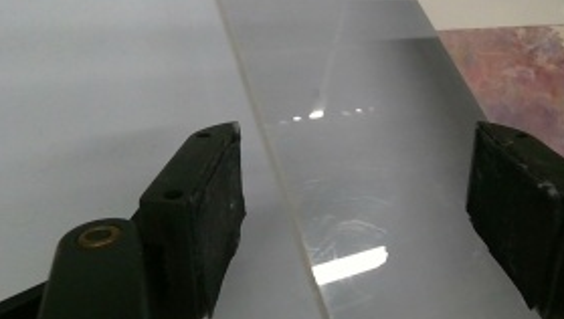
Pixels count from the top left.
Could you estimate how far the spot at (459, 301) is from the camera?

14.0 cm

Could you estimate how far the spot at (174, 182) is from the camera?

7.8 cm

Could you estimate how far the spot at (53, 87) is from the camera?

12.9 cm

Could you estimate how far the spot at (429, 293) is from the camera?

13.8 cm

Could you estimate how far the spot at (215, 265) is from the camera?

8.2 cm

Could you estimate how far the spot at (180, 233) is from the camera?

7.3 cm

